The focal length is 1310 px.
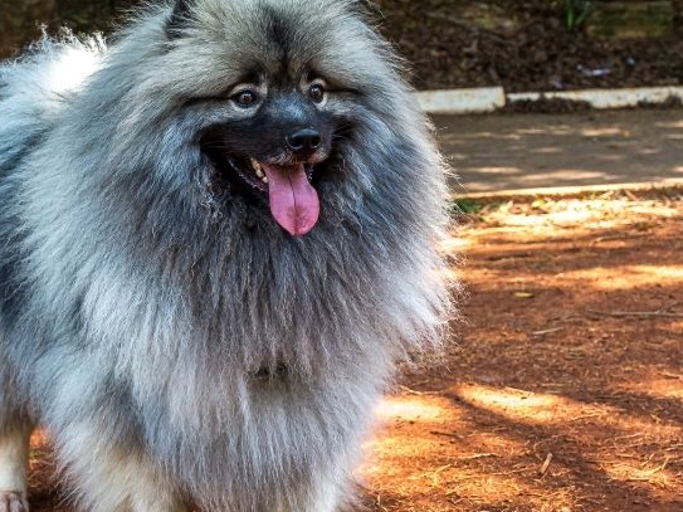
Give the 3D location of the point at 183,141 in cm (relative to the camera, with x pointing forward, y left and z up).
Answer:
(333, 40, 29)

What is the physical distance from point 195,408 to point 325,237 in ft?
1.86

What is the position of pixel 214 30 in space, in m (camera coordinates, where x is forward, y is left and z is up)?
(3.38, 0.33, 0.58)

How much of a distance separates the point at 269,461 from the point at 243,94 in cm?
99

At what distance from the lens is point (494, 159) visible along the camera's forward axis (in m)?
9.26

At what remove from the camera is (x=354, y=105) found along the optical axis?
11.4 ft

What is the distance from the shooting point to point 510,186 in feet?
27.5

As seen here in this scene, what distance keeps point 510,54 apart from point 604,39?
42.2 inches

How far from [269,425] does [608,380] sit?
83.2 inches

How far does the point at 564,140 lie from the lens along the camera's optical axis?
32.3 ft

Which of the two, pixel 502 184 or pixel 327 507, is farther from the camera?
pixel 502 184

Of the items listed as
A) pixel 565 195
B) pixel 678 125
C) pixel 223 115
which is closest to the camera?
pixel 223 115

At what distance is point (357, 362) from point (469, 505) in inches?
34.0

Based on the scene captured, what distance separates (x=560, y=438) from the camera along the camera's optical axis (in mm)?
4733

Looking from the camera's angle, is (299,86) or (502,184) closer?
(299,86)

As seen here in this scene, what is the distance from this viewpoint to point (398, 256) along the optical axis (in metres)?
3.61

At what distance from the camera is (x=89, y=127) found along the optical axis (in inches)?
139

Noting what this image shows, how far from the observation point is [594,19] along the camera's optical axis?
1245 cm

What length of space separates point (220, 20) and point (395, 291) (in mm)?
878

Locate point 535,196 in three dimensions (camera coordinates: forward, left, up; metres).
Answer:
(8.03, -1.19, 0.36)

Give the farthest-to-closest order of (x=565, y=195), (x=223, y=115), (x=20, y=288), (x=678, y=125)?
(x=678, y=125) > (x=565, y=195) > (x=20, y=288) > (x=223, y=115)

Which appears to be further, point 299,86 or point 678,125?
point 678,125

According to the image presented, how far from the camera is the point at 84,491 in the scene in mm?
3809
